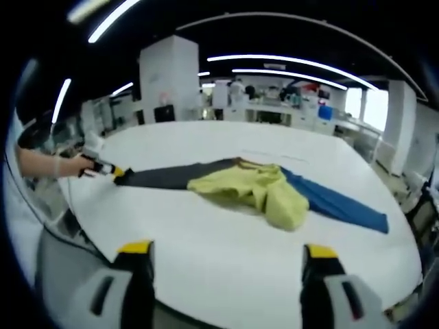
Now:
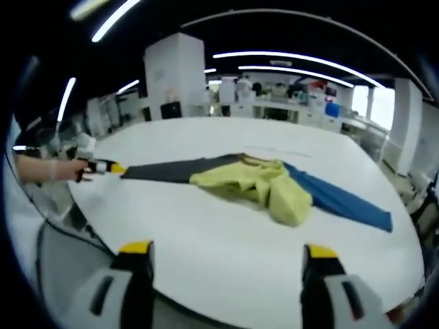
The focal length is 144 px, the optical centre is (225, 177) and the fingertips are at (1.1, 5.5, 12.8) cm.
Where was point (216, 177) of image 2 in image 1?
[213, 184]
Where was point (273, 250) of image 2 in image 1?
[271, 254]
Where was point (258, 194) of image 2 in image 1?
[255, 200]
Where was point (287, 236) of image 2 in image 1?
[284, 240]
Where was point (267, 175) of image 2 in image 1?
[263, 181]
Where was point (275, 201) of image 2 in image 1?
[272, 207]
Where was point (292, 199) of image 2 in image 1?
[289, 203]
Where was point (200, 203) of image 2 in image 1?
[198, 210]
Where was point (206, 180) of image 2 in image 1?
[204, 187]
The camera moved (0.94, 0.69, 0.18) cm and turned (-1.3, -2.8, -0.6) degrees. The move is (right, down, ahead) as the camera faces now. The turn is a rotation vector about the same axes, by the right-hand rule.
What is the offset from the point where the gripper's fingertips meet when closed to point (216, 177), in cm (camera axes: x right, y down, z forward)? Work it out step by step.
Match in image 1: (213, 184)
Lens distortion: small
Corrected for the turn = (213, 184) rotated by (1.3, 2.8, 0.6) degrees = (220, 181)
Disparity in x = 220 - 216 = 4 px, too small to triangulate
Estimated depth: about 38.7 cm
Right of the camera = (x - centre x) * depth / focal length = (216 - 225) * 38.7 / 144 = -2.4 cm
Down from the camera = (y - centre y) * depth / focal length = (177 - 177) * 38.7 / 144 = 0.0 cm
From the fingertips = (right, down, depth) - fingertips = (-2.4, 0.0, 38.7) - (1.1, 5.5, 12.8) = (-3.5, -5.5, 25.9) cm
Would the fingertips close on that exact spot? no
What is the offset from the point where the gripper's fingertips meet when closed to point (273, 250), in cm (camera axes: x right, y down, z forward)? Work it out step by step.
Match in image 1: (271, 254)
Lens distortion: too large to triangulate
Estimated depth: about 21.8 cm
Right of the camera: about 8.3 cm
Down from the camera: about 12.8 cm
From the fingertips = (right, down, depth) - fingertips = (8.3, 12.8, 21.8) - (1.1, 5.5, 12.8) = (7.2, 7.3, 9.0) cm
Would the fingertips close on that exact spot? no
